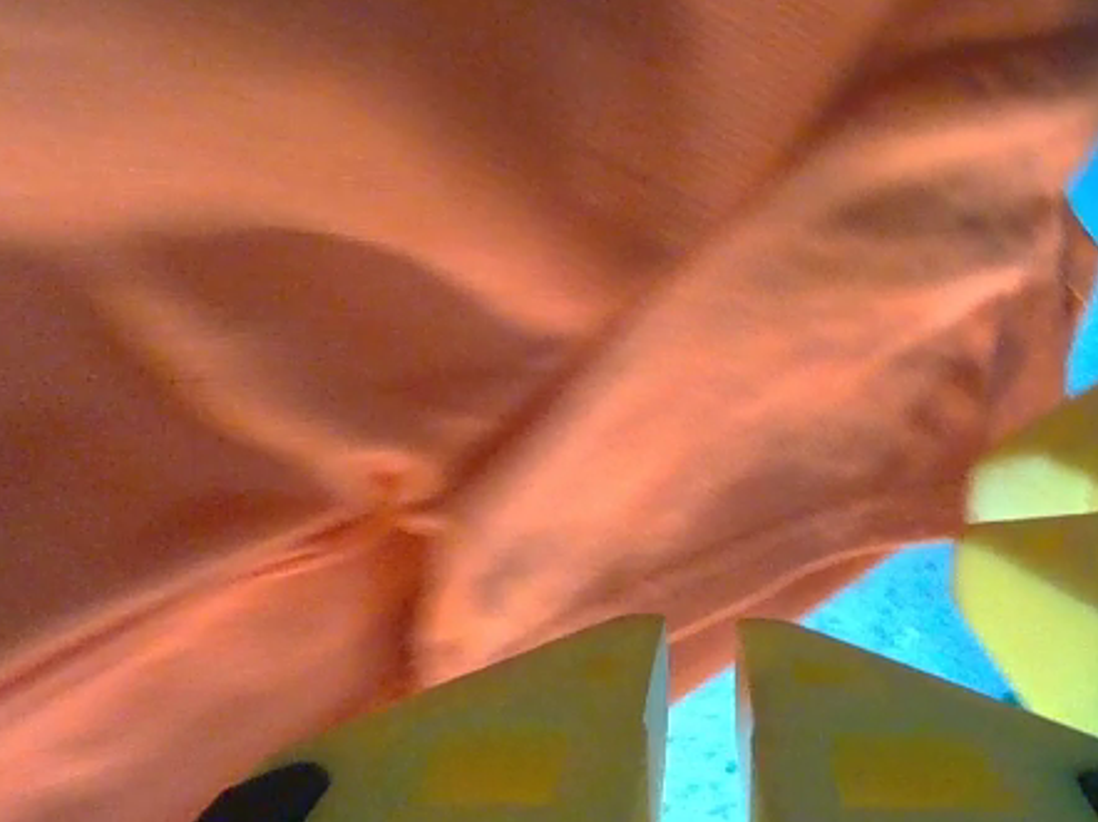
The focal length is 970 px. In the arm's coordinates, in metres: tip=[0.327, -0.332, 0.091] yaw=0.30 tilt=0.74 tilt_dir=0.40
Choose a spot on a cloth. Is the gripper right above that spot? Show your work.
Cloth: at (483, 167)
Going straight down, the gripper lands at: (371, 399)
Gap right in the image ~ 0.020 m
Gap up in the image ~ 0.033 m
Image right, in the arm's axes = (cos(yaw), sin(yaw)) = (cos(0.30), sin(0.30)) = (0.955, 0.296)
Image up, in the arm's axes = (-sin(yaw), cos(yaw)) = (-0.296, 0.955)
Move = gap right * image right + gap up * image up = 0.020 * (0.955, 0.296) + 0.033 * (-0.296, 0.955) = (0.009, 0.037) m
New position = tip + move = (0.327, -0.332) + (0.009, 0.037) = (0.336, -0.295) m
Distance to move = sqrt(0.009**2 + 0.037**2) = 0.038 m
Lined up (within 0.02 m)? 0.038 >= 0.02, so no
